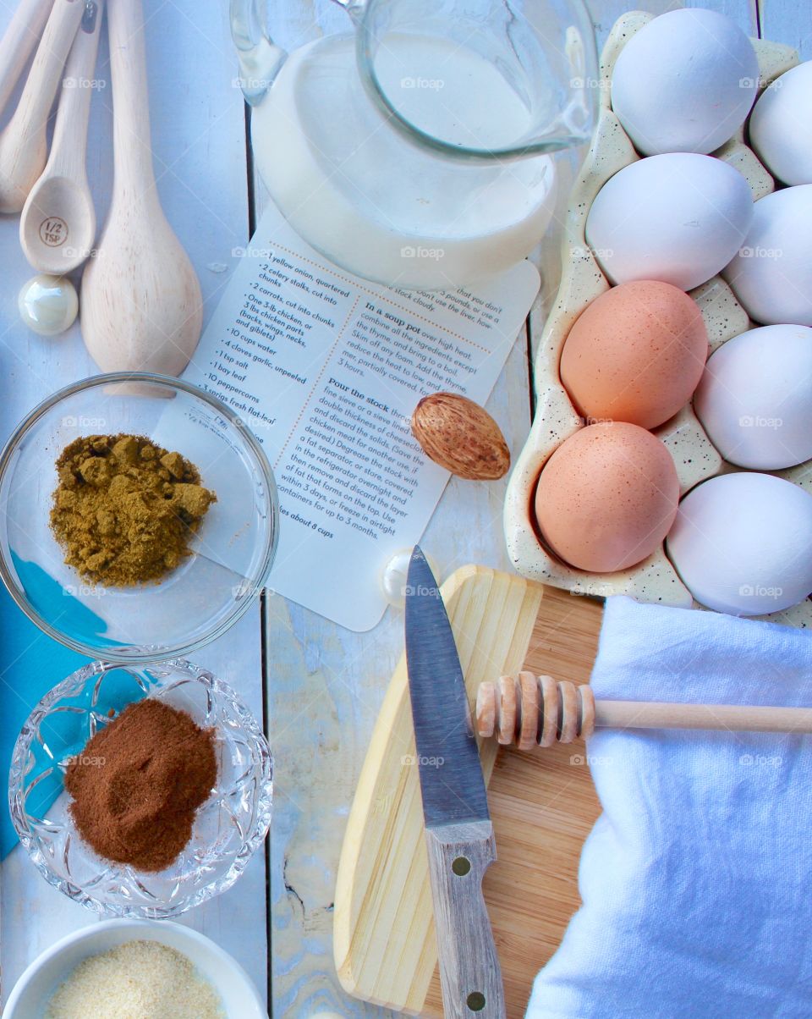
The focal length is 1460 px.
How far is the white egg at pixel <669, 219> to the ground cinnamon at pixel <143, 784>? Tell me briefly.
=> It comes to 10 inches.
Find the true width of the ceramic egg tray. Tell me briefly.
=> It's about 4 inches across.
Can I get the width of the printed recipe card? Tell me briefly.
=> Somewhere near 4 inches.
